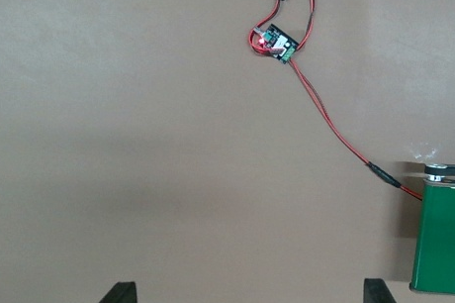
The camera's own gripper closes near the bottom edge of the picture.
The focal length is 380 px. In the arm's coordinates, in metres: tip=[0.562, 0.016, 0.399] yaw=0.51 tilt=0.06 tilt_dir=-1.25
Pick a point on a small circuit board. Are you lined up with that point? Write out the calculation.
Small circuit board: pixel (277, 41)
Spot straight below the gripper: (273, 144)
Error right in the image ≈ 0.009 m
Error up in the image ≈ 0.147 m
Image right, in the arm's axes = (cos(yaw), sin(yaw)) = (cos(0.51), sin(0.51)) = (0.873, 0.488)
Image up, in the arm's axes = (-sin(yaw), cos(yaw)) = (-0.488, 0.873)
Move = error right × image right + error up × image up = 0.009 × (0.873, 0.488) + 0.147 × (-0.488, 0.873) = (-0.064, 0.133) m
Goal = tip + move = (0.562, 0.016) + (-0.064, 0.133) = (0.498, 0.149) m
Distance to move = √((-0.064)² + 0.133²) = 0.148 m
Lined up (within 0.02 m)? 0.148 ≥ 0.02, so no
